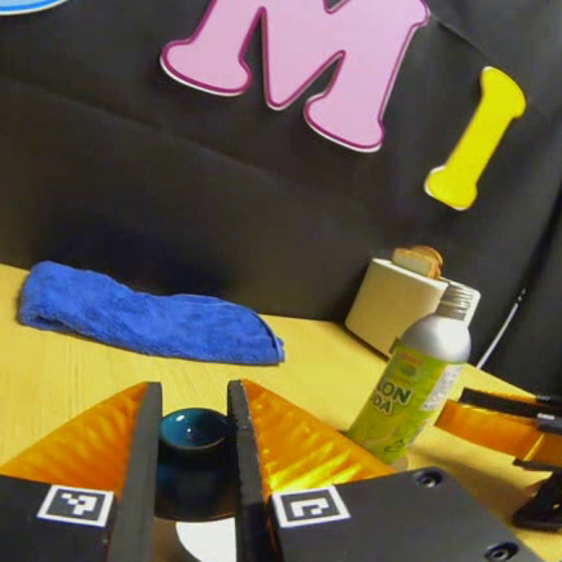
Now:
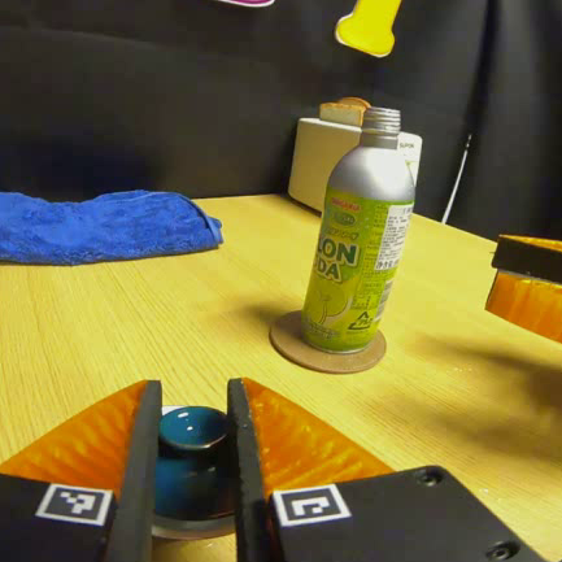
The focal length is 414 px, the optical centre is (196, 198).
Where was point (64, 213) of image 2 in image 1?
[146, 305]
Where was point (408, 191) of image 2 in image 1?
[465, 354]
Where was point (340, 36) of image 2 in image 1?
[429, 188]
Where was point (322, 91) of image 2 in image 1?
[399, 236]
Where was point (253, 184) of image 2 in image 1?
[315, 310]
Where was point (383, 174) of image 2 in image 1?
[449, 340]
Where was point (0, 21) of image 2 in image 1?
[138, 118]
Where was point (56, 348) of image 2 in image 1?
hidden
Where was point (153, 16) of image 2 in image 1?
[272, 144]
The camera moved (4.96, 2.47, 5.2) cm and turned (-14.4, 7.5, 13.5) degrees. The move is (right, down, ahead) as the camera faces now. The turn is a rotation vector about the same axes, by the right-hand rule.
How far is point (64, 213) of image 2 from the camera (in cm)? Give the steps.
Same point in image 1: (146, 305)
Lens distortion: too large to triangulate
Depth ≈ 50.2 cm
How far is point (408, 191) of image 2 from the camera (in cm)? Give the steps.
Same point in image 1: (465, 354)
Lens distortion: too large to triangulate
Depth ≈ 24.1 cm
